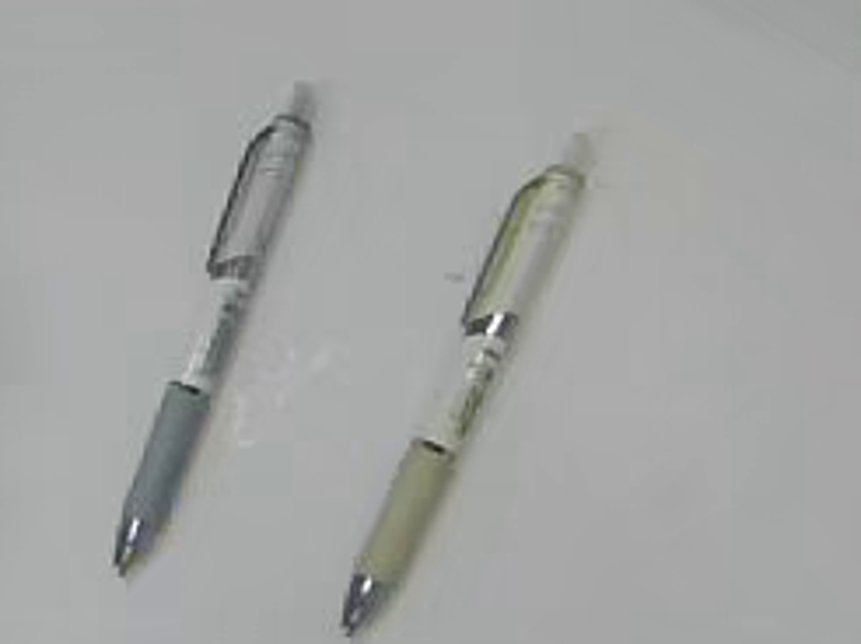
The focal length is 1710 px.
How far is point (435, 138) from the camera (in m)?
0.480
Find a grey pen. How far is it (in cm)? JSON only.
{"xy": [278, 148], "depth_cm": 48.3}
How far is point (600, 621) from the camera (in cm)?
43.7
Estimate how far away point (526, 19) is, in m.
0.481
